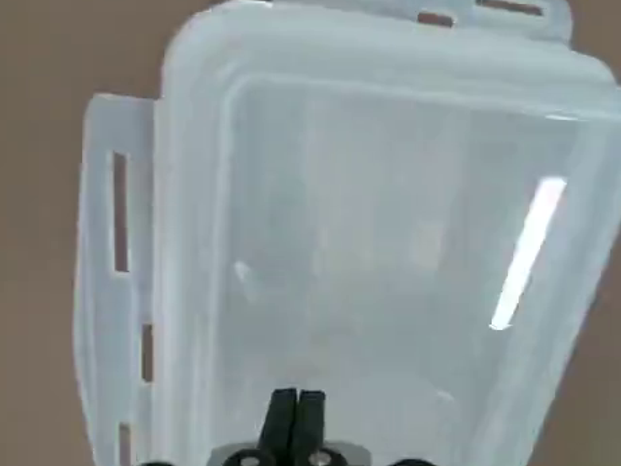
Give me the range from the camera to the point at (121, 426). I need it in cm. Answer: approximately 35.7 cm
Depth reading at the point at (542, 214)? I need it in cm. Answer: approximately 24.3 cm
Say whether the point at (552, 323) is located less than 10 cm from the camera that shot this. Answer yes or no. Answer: no
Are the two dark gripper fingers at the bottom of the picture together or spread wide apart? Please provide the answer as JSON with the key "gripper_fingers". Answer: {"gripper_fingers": "together"}
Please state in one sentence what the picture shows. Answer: The picture shows a translucent plastic lid with slotted side flaps lying on a brown surface, with the dark tips of a gripper visible at the bottom edge.
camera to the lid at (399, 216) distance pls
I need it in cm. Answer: approximately 25.7 cm
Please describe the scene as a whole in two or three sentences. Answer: A translucent, whitish plastic lid with rounded corners fills most of the view and rests on a plain brown surface. Flaps with narrow slots extend from its edges, and a bright streak of reflected light appears on its right side. Black gripper fingers reach into the view from the bottom.
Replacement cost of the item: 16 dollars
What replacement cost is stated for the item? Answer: 16 dollars
